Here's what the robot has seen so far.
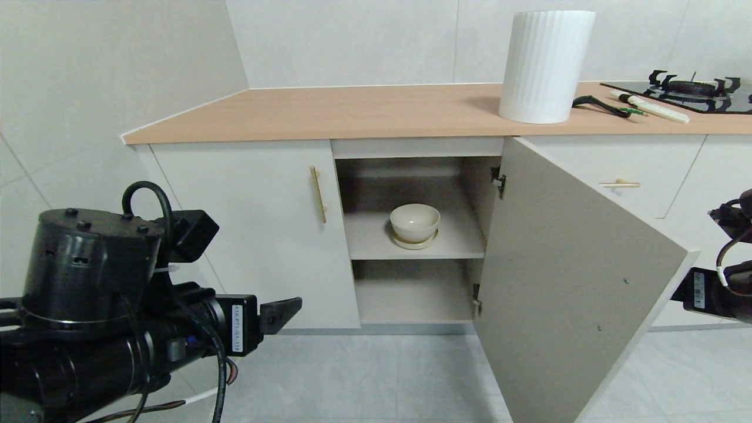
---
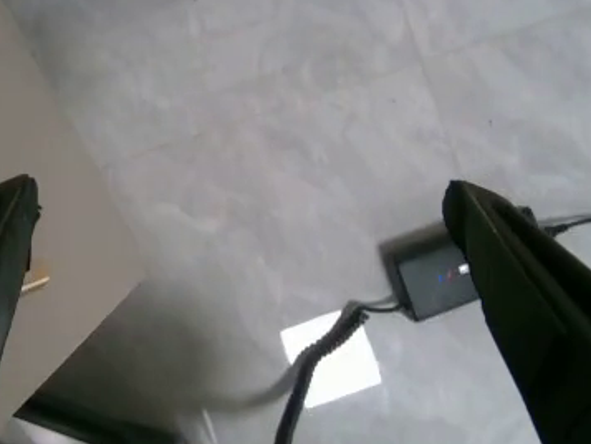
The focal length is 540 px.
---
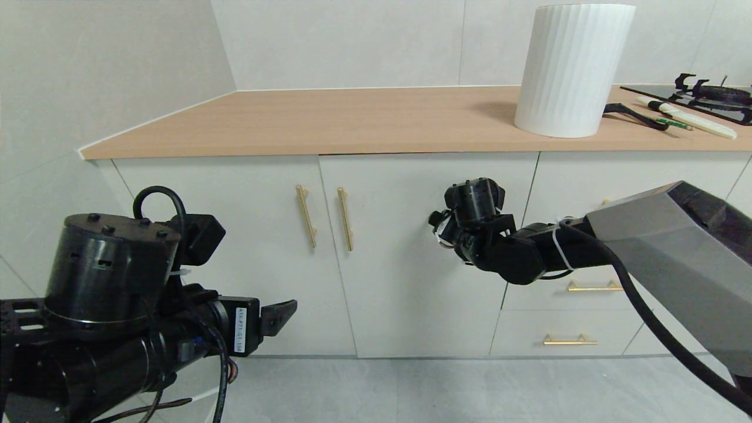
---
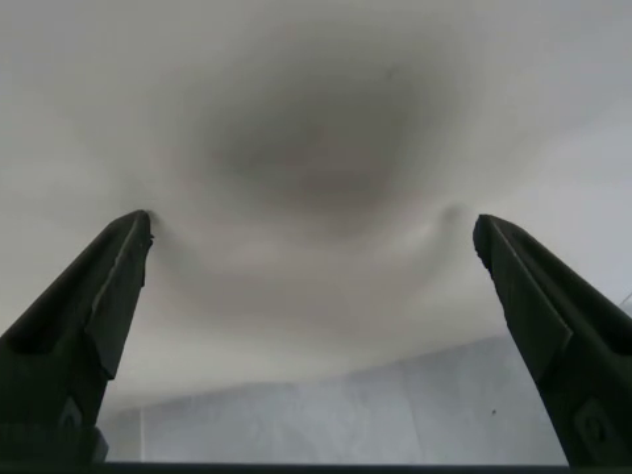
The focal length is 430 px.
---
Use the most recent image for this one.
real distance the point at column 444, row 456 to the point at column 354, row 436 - 13 cm
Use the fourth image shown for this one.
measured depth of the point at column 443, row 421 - 62 cm
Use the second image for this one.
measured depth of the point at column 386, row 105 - 77 cm
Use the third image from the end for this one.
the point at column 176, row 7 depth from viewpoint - 71 cm
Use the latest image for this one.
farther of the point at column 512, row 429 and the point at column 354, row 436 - the point at column 354, row 436
